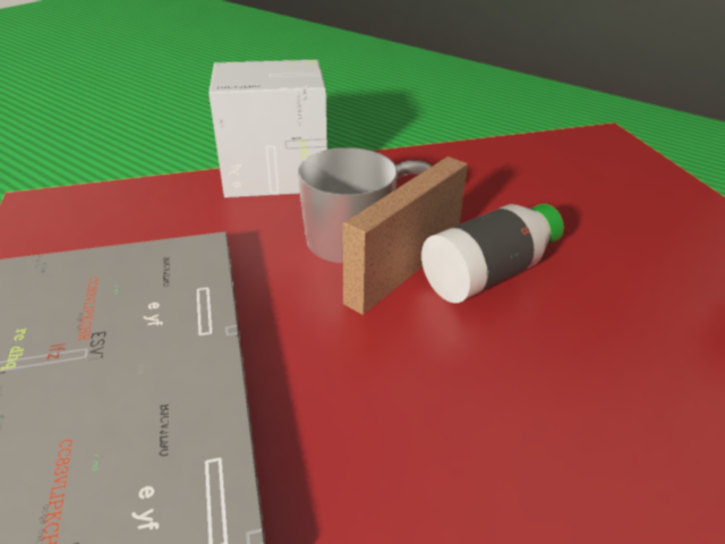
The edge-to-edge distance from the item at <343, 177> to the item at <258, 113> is 0.04 meters.
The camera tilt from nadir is 52°.
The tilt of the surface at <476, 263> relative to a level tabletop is 55°.
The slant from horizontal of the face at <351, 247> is 90°.
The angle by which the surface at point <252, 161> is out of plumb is 0°.
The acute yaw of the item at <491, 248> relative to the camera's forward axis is 54°.
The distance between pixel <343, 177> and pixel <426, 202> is 0.09 meters.
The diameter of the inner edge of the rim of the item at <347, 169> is 0.07 meters.
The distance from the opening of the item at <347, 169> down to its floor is 0.05 meters.
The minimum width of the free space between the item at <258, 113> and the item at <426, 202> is 0.11 meters.
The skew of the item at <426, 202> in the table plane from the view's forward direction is 39°.
